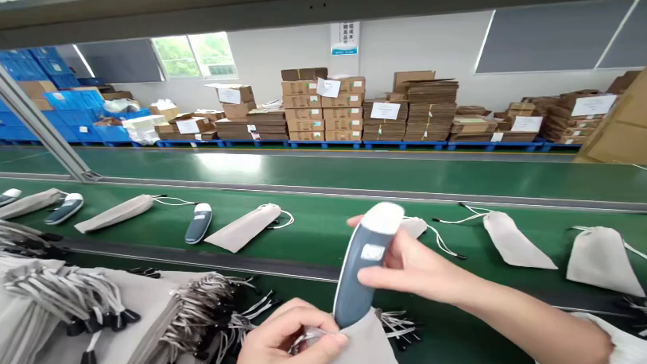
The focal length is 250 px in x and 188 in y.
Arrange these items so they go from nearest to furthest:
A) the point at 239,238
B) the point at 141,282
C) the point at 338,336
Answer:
the point at 338,336, the point at 141,282, the point at 239,238

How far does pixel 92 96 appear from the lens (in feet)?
14.422

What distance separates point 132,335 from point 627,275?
64.3 centimetres

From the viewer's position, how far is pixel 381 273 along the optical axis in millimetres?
204

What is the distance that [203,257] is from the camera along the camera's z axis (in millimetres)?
461

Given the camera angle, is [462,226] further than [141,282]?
Yes

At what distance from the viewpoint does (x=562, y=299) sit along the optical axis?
13.03 inches

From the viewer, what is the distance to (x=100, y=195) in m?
0.836

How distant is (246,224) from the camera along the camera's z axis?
0.512m

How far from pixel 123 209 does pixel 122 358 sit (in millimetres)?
562

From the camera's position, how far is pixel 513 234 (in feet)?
1.496

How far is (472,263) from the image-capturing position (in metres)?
0.414

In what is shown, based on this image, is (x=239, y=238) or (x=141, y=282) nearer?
(x=141, y=282)

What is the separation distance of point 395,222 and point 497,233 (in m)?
0.360

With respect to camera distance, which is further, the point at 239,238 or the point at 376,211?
the point at 239,238

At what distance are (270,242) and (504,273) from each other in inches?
17.15

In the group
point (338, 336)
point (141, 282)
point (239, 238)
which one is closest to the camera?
point (338, 336)

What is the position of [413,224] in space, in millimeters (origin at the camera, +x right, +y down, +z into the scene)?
(177, 112, 479)

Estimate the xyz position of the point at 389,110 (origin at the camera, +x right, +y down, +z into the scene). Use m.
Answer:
(0.821, -1.162, 3.361)

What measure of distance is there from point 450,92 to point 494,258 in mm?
3171

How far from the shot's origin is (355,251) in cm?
22.5

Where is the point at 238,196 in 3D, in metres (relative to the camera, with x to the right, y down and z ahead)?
(-0.235, 0.055, 0.694)

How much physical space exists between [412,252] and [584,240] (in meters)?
0.455
